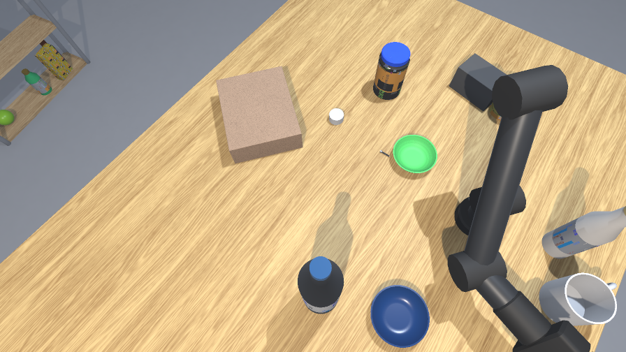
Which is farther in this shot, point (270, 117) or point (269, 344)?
point (270, 117)

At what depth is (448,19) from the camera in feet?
3.542

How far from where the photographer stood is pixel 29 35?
1689mm

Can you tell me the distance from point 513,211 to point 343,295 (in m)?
0.375

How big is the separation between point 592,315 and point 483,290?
0.262m

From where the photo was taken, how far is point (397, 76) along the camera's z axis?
2.842 ft

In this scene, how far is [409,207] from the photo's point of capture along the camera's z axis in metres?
0.825

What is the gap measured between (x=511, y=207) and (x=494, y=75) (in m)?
0.443

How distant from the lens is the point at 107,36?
6.695 ft

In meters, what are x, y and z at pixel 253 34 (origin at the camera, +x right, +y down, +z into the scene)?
(-0.180, -0.427, 1.070)

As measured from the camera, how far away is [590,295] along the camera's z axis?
705mm

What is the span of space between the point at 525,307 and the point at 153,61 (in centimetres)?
202.7

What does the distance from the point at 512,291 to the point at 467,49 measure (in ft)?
2.334

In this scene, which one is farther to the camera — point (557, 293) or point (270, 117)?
point (270, 117)

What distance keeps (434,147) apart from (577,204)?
34.3cm

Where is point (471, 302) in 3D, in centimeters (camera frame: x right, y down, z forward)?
(32.9, 26.1, 73.4)

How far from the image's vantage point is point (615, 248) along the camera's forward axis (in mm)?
775

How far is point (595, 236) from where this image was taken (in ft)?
2.109

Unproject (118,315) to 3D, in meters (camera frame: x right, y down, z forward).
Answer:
(-0.405, 0.290, 0.738)

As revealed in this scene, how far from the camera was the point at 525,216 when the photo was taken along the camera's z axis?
81.0 cm

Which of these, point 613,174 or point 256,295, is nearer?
point 256,295
